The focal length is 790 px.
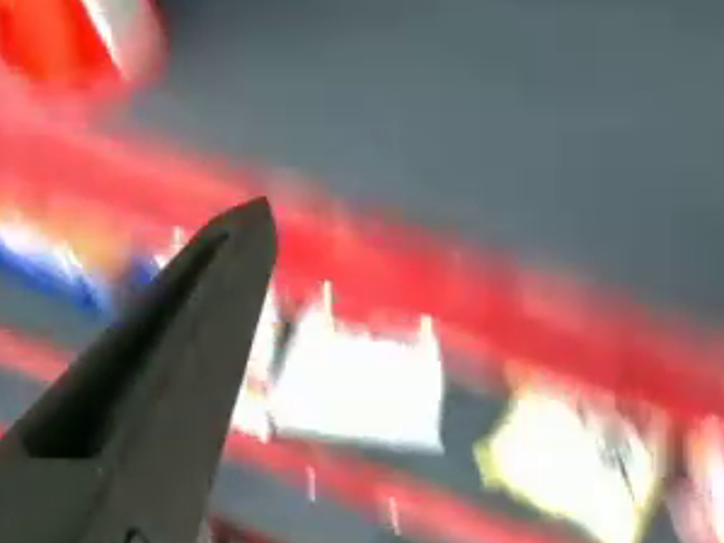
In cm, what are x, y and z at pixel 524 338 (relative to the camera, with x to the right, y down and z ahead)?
(5.4, 2.2, 26.1)

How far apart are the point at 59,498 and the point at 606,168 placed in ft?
0.76

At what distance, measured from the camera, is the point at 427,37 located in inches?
12.17

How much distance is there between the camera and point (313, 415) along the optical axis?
2.205 feet

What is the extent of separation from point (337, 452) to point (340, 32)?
1.419 feet

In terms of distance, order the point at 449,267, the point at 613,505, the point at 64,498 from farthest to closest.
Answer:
1. the point at 613,505
2. the point at 449,267
3. the point at 64,498

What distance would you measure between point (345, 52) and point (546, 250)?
4.47 inches

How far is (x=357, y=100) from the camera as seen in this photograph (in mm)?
296

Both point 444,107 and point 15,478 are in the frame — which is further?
point 444,107

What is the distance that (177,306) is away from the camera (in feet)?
0.34

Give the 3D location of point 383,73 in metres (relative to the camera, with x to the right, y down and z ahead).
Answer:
(0.009, -0.074, 0.301)

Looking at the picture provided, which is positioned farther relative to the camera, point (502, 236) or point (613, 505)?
point (613, 505)

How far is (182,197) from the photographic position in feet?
0.96

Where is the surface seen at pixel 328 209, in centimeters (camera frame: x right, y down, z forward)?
(-1.0, -2.1, 27.4)

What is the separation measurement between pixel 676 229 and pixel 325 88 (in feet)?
0.45

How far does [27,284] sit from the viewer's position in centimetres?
76.5

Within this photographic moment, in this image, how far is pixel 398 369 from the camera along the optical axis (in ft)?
2.18

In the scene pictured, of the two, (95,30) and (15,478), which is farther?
(95,30)

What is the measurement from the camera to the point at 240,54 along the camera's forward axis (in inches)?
12.25

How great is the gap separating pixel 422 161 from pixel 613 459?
433mm

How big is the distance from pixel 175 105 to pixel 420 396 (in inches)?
16.20

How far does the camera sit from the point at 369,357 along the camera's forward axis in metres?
0.67

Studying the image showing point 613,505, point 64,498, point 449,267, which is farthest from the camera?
point 613,505
